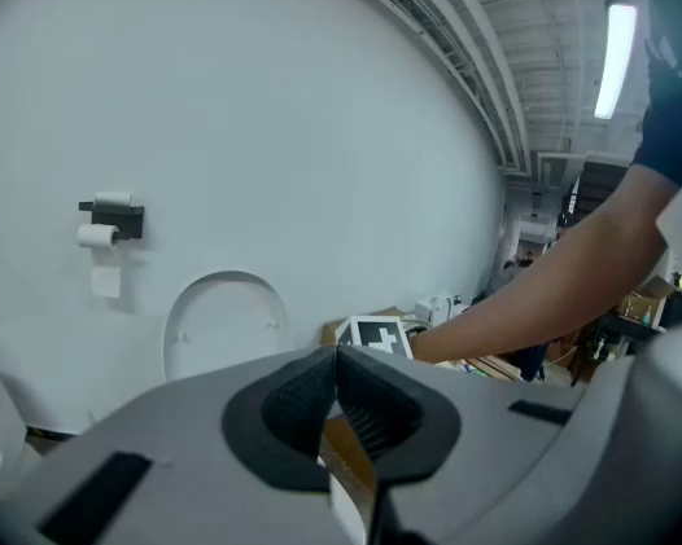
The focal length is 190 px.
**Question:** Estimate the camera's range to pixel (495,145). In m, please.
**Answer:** 2.086 m

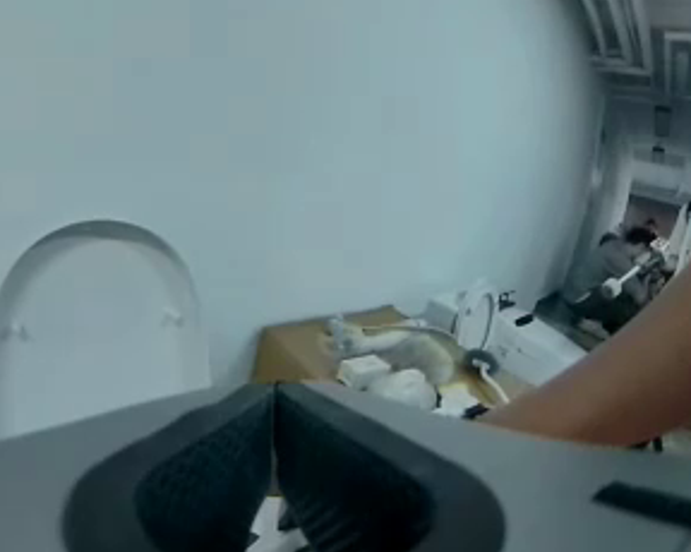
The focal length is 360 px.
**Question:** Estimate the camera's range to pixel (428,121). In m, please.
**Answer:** 1.150 m

